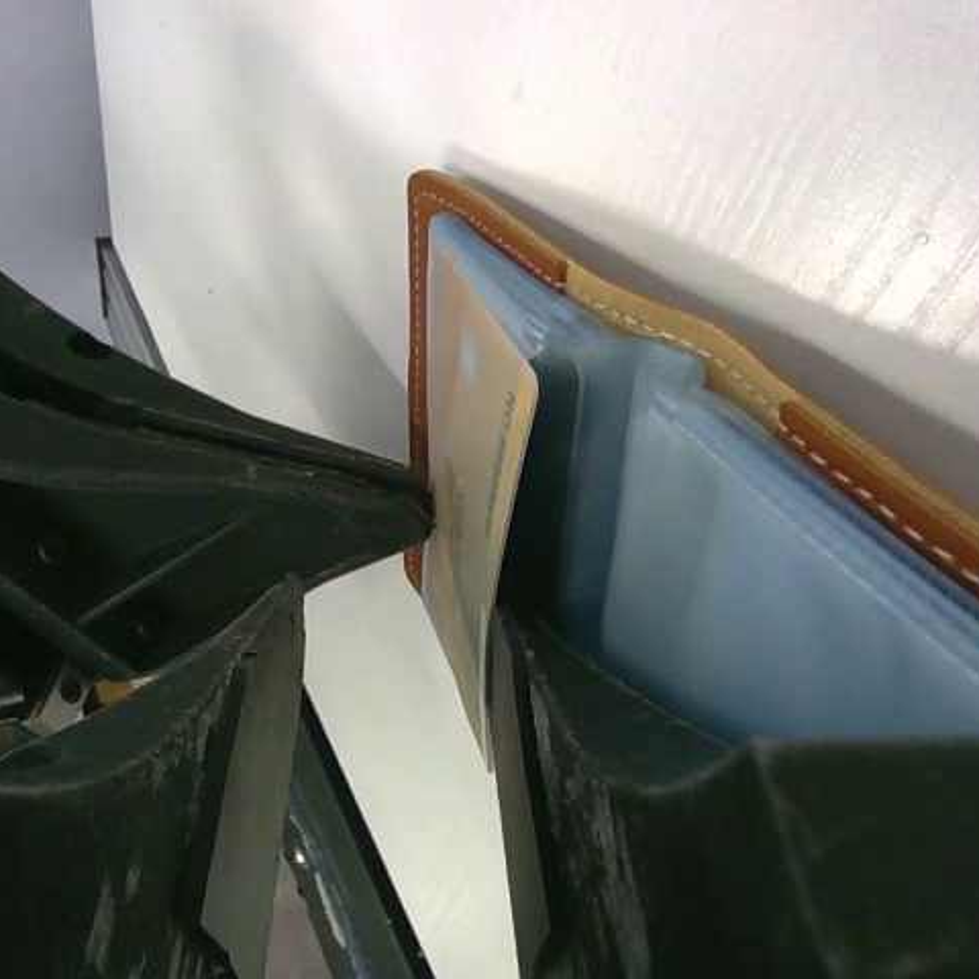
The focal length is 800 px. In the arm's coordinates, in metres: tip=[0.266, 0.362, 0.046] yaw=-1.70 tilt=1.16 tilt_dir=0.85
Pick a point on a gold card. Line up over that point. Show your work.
Gold card: at (482, 378)
Spot straight below the gripper: (456, 584)
Error right in the picture ≈ 0.016 m
Error up in the picture ≈ 0.042 m
Picture right, in the arm's axes = (cos(yaw), sin(yaw)) = (cos(-1.70), sin(-1.70)) = (-0.129, -0.992)
Picture up, in the arm's axes = (-sin(yaw), cos(yaw)) = (0.992, -0.129)
Move = error right · picture right + error up · picture up = 0.016 · (-0.129, -0.992) + 0.042 · (0.992, -0.129) = (0.040, -0.021) m
New position = tip + move = (0.266, 0.362) + (0.040, -0.021) = (0.306, 0.341) m
Distance to move = √(0.040² + (-0.021)²) = 0.045 m
Lined up to begin with (within 0.02 m)? 0.045 ≥ 0.02, so no
